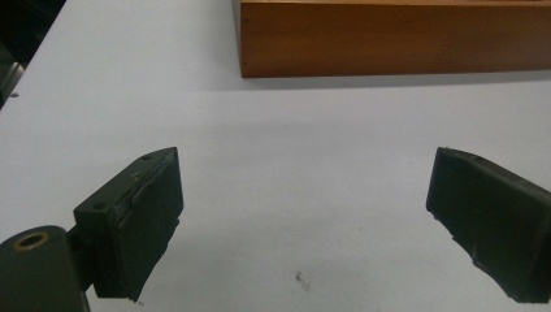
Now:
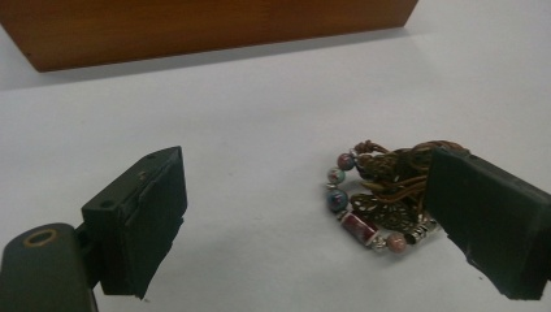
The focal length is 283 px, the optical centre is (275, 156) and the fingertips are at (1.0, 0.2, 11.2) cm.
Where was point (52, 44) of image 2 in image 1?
[265, 57]
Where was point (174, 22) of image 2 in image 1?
[366, 48]
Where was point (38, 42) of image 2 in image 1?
[256, 54]
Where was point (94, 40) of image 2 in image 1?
[296, 57]
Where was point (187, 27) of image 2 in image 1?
[374, 53]
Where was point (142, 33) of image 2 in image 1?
[336, 54]
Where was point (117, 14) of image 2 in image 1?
[326, 37]
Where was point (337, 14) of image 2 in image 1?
[505, 53]
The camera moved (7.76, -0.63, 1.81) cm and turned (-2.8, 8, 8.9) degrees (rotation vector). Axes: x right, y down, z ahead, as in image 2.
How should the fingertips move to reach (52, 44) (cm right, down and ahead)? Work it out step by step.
Match in image 1: (265, 57)
Lens distortion: small
With the camera's turn undone = (265, 57) rotated by (2.8, -8, -8.9) degrees = (208, 45)
Disparity in x = 208 − 52 = 156 px
Pixels from centre = 208 − 275 = -67 px
Depth = (focal length × move right − pixels from centre × move ahead) / disparity = (283 × 7.76 − (-67) × 1.81) / 156 = (2196.08 − (-121.27)) / 156 = 2317.35 / 156 = 14.9 cm
Right of the camera ≈ -11.9 cm
Down from the camera ≈ -5.9 cm
Offset = (right, down, depth) − fingertips = (-11.9, -5.9, 14.9) − (1.0, 0.2, 11.2) = (-12.9, -6.1, 3.7) cm
Would the fingertips close on that exact spot? no
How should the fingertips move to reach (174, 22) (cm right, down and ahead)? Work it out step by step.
Match in image 1: (366, 48)
Lens distortion: small
With the camera's turn undone = (366, 48) rotated by (2.8, -8, -8.9) degrees = (307, 26)
Disparity in x = 307 − 174 = 133 px
Pixels from centre = 307 − 275 = 32 px
Depth = (focal length × move right − pixels from centre × move ahead) / disparity = (283 × 7.76 − 32 × 1.81) / 133 = (2196.08 − 57.92) / 133 = 2138.16 / 133 = 16.1 cm
Right of the camera = (x − centre x) × depth / focal length = (174 − 275) × 16.1 / 283 = -5.7 cm
Down from the camera = (y − centre y) × depth / focal length = (22 − 156) × 16.1 / 283 = -7.6 cm
Offset = (right, down, depth) − fingertips = (-5.7, -7.6, 16.1) − (1.0, 0.2, 11.2) = (-6.7, -7.8, 4.9) cm
Would the fingertips close on that exact spot? no
